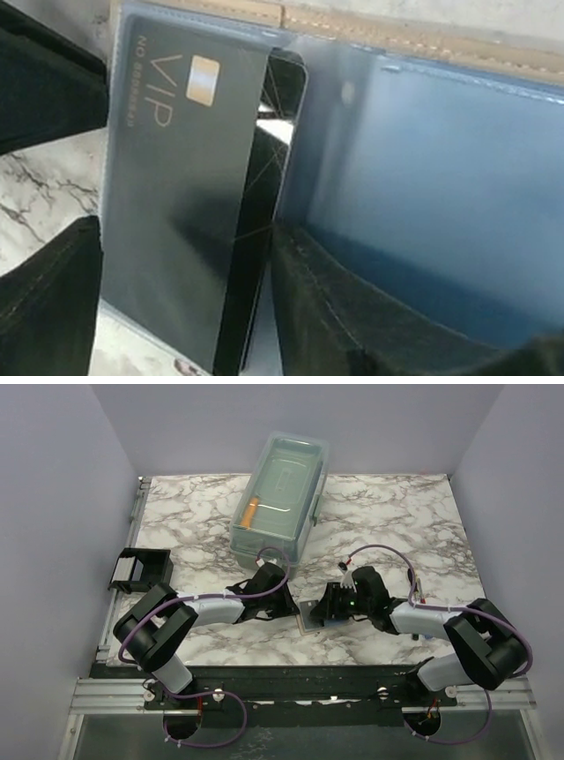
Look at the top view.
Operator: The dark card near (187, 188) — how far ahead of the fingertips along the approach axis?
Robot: Close to 16 millimeters.
